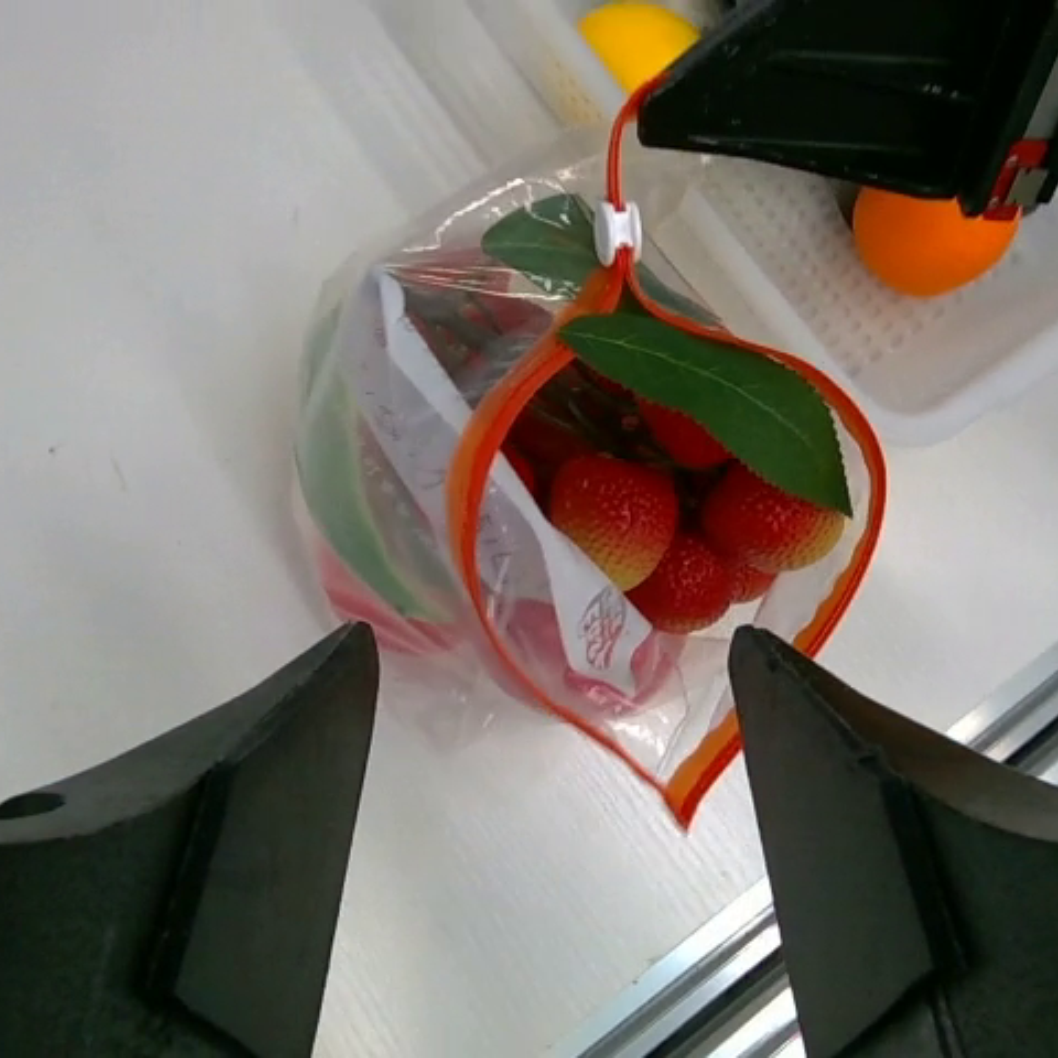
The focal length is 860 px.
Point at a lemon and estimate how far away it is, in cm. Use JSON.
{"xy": [635, 38], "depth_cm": 40.0}
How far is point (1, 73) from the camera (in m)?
0.42
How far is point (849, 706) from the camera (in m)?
0.11
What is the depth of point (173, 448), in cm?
39.5
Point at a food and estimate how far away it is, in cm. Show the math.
Position in the image: (918, 243)
Edges: (854, 235), (1000, 259)
Size in pixels = √((1000 - 854)² + (259 - 235)²) = 148 px
Real size ≈ 7.0 cm
Distance = focal length × real size / size in pixels = 860 × 7.0 / 148 = 40.7 cm
